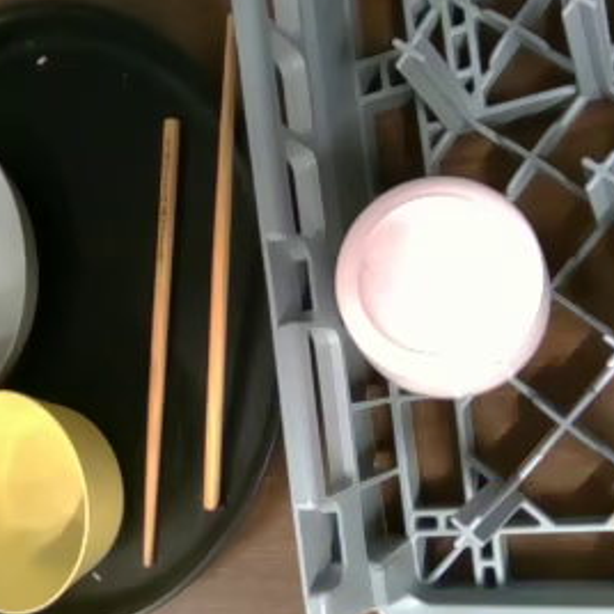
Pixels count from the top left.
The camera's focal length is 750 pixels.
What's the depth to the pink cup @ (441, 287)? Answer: 207 mm.
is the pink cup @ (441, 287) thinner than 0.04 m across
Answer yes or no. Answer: No.
